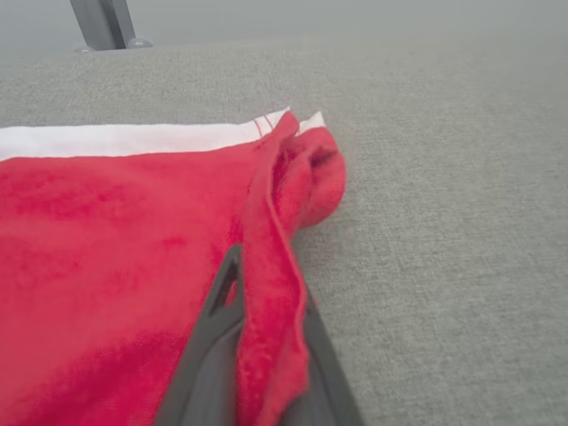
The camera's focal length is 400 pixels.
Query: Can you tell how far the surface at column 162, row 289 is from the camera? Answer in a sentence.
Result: The z-distance from the camera to the surface at column 162, row 289 is 12.2 cm.
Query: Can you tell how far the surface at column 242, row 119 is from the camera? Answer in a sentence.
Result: The z-distance from the camera to the surface at column 242, row 119 is 20.3 cm.
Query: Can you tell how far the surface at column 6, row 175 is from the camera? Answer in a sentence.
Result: The z-distance from the camera to the surface at column 6, row 175 is 14.9 cm.
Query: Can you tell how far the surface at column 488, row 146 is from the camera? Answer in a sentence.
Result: The z-distance from the camera to the surface at column 488, row 146 is 19.1 cm.
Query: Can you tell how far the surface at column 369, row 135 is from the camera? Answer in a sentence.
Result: The z-distance from the camera to the surface at column 369, row 135 is 19.6 cm.
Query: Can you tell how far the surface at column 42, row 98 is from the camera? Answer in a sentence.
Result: The z-distance from the camera to the surface at column 42, row 98 is 21.7 cm.
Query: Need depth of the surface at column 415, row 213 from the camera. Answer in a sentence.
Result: The surface at column 415, row 213 appears at a camera distance of 16.1 cm.
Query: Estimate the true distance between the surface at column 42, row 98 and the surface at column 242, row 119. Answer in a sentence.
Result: The estimated distance from the surface at column 242, row 119 to the surface at column 42, row 98 is 12.0 cm.
